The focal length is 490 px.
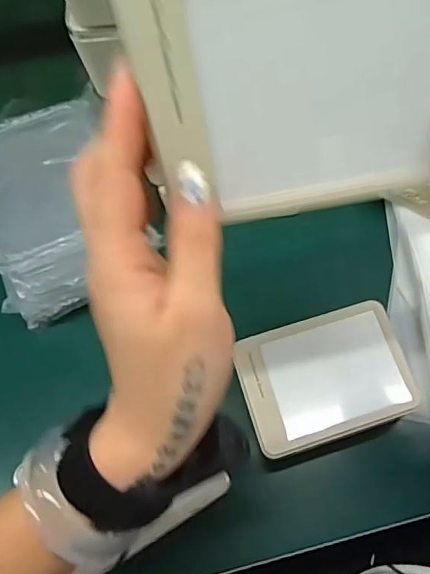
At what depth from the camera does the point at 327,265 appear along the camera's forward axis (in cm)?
48.0

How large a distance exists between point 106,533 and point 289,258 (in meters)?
0.314

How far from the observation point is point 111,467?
0.216 meters

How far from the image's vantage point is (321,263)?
0.480 meters

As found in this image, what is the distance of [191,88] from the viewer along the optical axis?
0.200m

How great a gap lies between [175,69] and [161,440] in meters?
0.146

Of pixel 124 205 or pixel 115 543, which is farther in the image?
pixel 115 543

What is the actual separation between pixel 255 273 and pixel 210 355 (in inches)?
10.95

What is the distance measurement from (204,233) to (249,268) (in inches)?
10.51

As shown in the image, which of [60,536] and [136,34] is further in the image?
[60,536]

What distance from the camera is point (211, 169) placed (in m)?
0.216

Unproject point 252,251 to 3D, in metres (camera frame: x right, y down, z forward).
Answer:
(0.038, -0.032, 0.473)

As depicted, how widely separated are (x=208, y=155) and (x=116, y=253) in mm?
57

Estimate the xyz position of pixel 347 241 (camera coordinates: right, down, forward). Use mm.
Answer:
(133, -45, 481)

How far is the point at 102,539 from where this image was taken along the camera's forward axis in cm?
23.0

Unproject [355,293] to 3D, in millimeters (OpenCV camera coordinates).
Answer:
(141, 7, 481)

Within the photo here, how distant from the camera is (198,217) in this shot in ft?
0.690

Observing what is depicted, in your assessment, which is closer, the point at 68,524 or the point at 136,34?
the point at 136,34

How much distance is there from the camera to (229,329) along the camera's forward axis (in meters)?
0.212

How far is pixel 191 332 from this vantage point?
0.197 meters

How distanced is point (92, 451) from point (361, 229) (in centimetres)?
36.2
